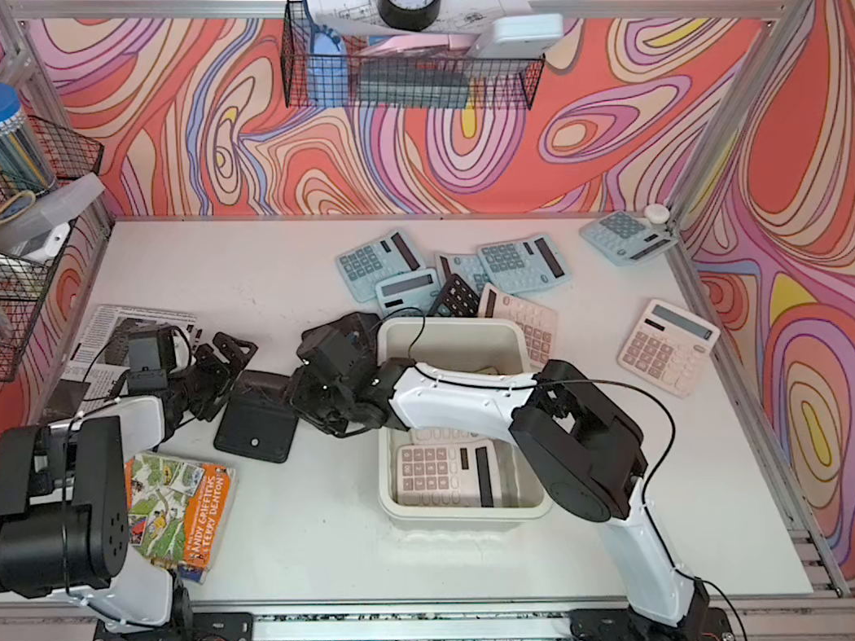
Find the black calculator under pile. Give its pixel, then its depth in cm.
(460, 297), 102.4 cm
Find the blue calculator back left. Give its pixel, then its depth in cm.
(365, 266), 113.1 cm
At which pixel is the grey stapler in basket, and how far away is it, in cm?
(41, 231), 73.7 cm
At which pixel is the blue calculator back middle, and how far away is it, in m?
(514, 265), 1.114 m
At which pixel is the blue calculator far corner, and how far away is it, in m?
(620, 236), 1.170 m
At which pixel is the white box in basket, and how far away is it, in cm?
(532, 32), 72.1 cm
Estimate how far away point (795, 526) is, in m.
0.871
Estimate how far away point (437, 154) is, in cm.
116.0
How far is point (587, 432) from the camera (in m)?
0.570
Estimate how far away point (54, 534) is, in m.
0.452
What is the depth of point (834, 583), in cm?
83.0
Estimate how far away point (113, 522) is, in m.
0.478
